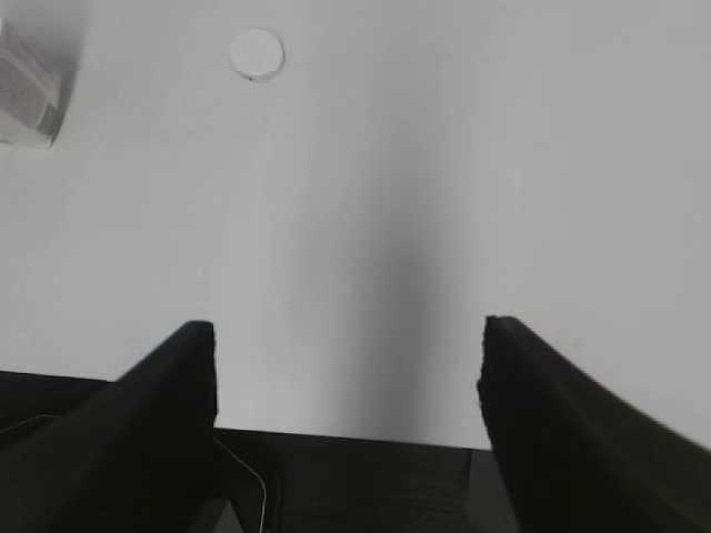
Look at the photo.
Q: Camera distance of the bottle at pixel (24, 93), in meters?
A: 0.34 m
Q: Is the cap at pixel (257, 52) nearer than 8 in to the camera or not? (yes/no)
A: no
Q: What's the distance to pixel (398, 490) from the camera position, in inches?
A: 42 in
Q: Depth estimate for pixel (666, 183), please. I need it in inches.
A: 16 in
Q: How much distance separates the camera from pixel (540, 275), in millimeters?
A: 393 mm
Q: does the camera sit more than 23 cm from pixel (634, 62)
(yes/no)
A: yes
